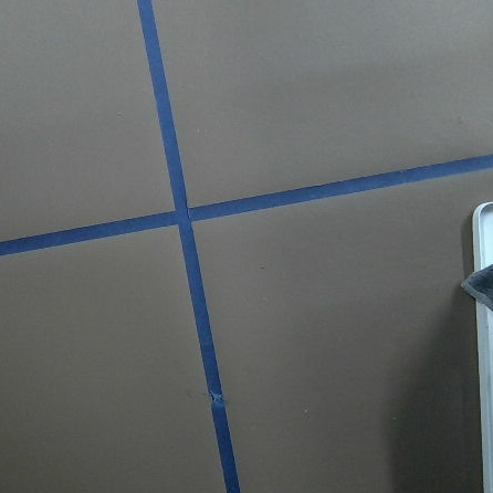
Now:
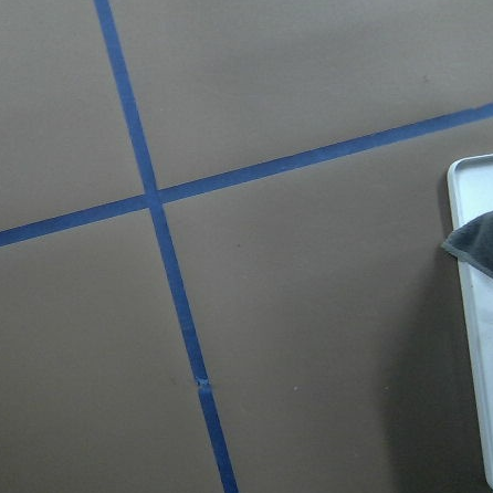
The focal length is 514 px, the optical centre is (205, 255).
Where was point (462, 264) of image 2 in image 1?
[480, 305]
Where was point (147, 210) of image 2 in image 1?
[176, 227]
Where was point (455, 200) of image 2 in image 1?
[479, 242]
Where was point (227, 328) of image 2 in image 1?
[244, 347]
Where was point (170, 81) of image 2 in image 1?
[209, 103]
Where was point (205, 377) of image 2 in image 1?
[219, 392]
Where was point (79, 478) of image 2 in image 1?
[89, 478]
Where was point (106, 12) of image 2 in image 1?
[152, 31]
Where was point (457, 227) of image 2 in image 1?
[478, 268]
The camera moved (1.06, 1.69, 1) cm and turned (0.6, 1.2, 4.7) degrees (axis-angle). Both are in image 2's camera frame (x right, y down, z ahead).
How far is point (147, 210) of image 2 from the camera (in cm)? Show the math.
In image 1: (176, 227)
Lens distortion: small
Corrected for the turn = (176, 227) rotated by (-0.6, -1.2, -4.7) degrees = (163, 235)
Shift in y = 235 - 210 = 25 px
Pixels from centre = 235 - 255 = -20 px
Depth = (focal length × move down - pixels from centre × move ahead) / shift = (514 × 1.69 - (-20) × 1) / 25 = (868.66 - (-20)) / 25 = 888.66 / 25 = 35.5 cm
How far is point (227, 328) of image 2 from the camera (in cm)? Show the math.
In image 1: (244, 347)
Lens distortion: small
Corrected for the turn = (244, 347) rotated by (-0.6, -1.2, -4.7) degrees = (241, 349)
Shift in y = 349 - 328 = 21 px
Pixels from centre = 349 - 255 = 94 px
Depth = (focal length × move down - pixels from centre × move ahead) / shift = (514 × 1.69 - 94 × 1) / 21 = (868.66 - 94) / 21 = 774.66 / 21 = 36.9 cm
